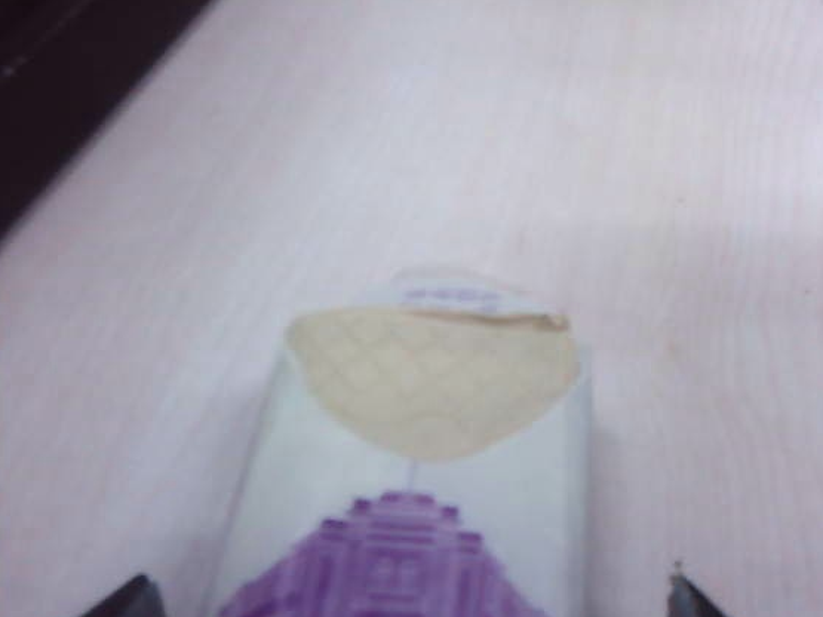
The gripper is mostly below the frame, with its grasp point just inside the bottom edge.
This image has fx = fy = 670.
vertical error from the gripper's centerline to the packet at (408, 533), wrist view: 1 cm up
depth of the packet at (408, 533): 9 cm
